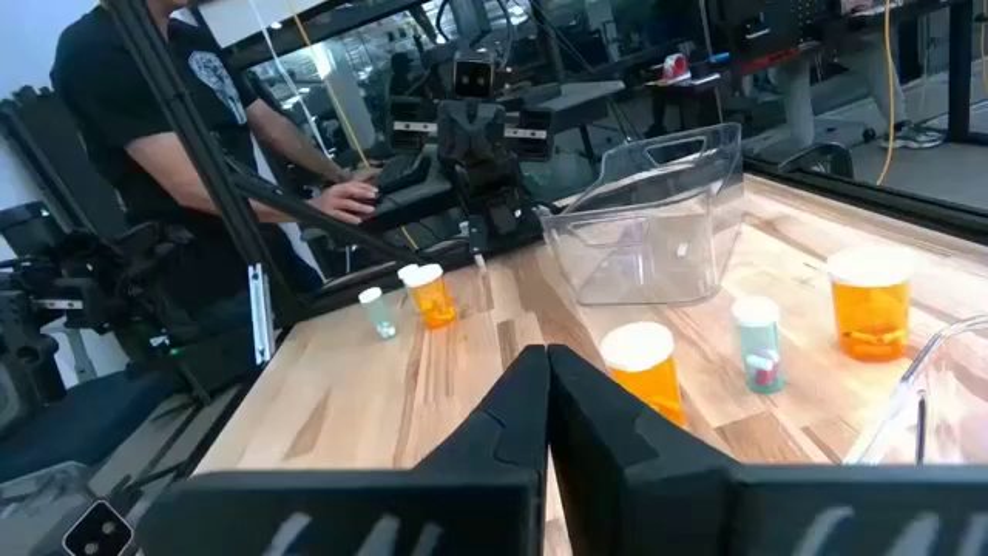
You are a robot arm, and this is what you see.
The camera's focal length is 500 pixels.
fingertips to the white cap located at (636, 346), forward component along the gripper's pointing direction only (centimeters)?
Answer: about 18.6 cm
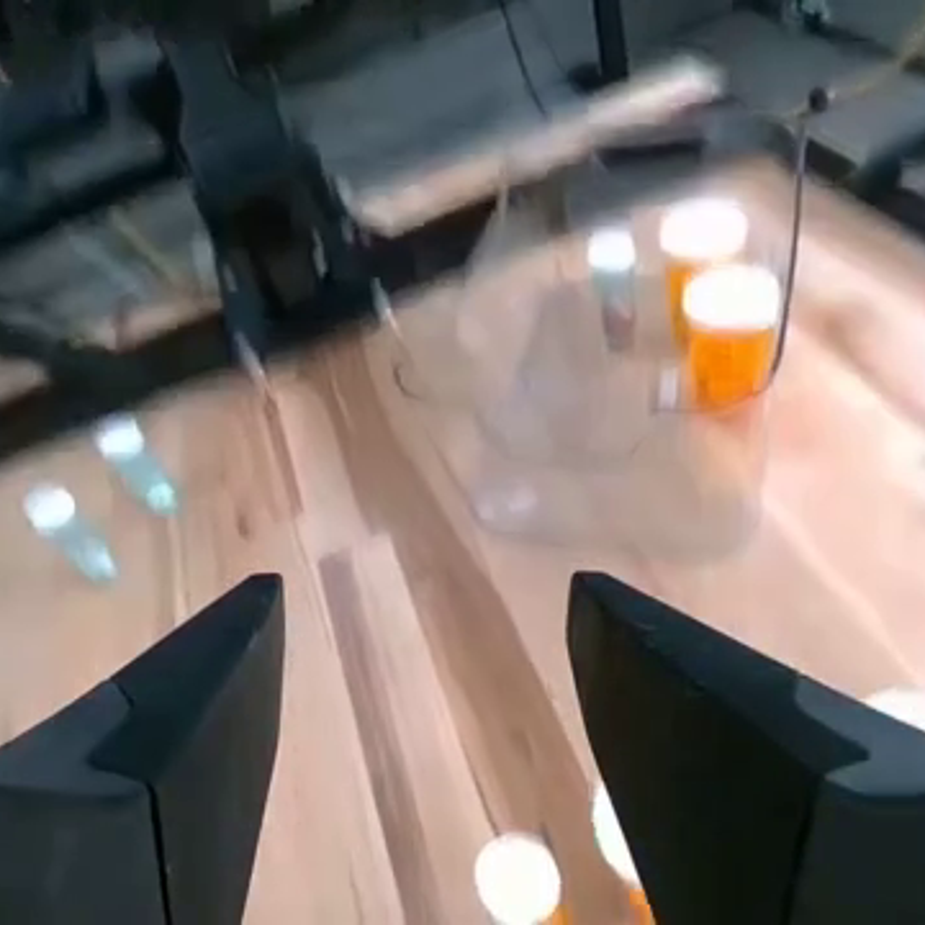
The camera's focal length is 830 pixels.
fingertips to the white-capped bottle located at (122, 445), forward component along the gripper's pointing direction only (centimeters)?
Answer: about 38.9 cm
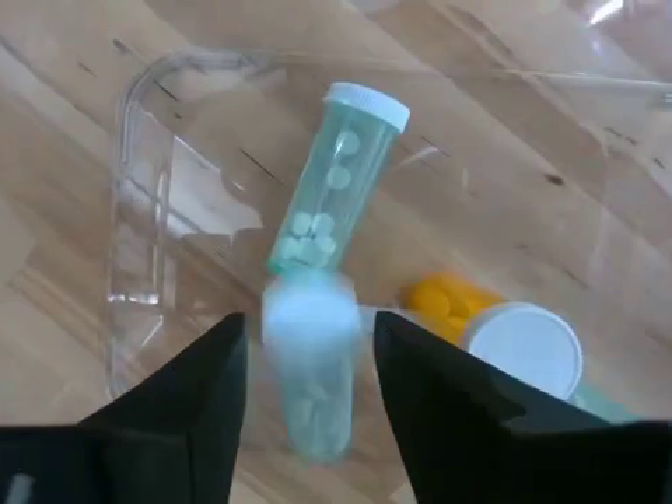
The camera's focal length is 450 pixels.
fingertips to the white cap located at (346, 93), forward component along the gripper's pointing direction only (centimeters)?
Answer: about 4.5 cm
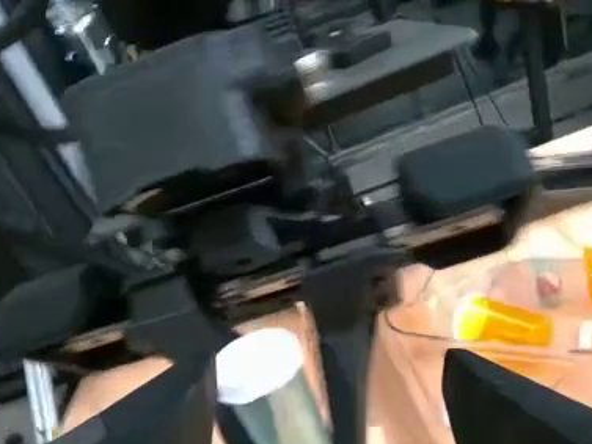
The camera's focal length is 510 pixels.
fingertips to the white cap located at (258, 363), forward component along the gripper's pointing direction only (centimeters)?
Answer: about 4.4 cm
